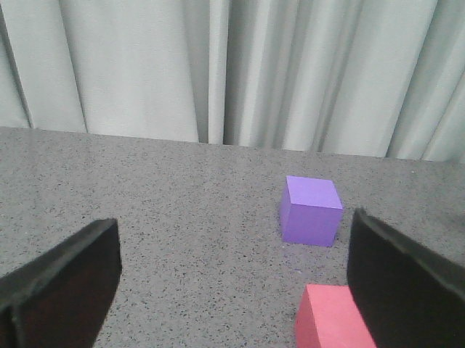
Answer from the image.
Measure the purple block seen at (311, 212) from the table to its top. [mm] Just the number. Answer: 60
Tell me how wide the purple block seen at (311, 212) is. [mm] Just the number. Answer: 78
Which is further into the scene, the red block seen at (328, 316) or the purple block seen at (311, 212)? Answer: purple block
